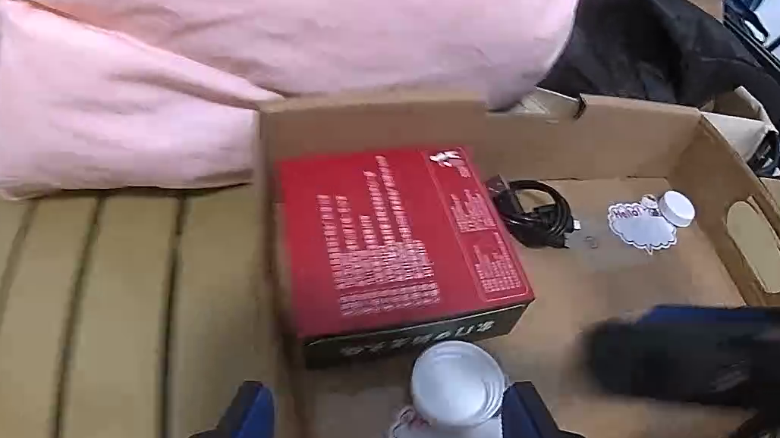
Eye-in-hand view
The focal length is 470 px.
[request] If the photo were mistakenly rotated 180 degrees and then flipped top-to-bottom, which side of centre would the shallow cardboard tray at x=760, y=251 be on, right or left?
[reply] left
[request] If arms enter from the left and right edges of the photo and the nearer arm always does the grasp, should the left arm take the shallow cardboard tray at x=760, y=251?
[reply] no
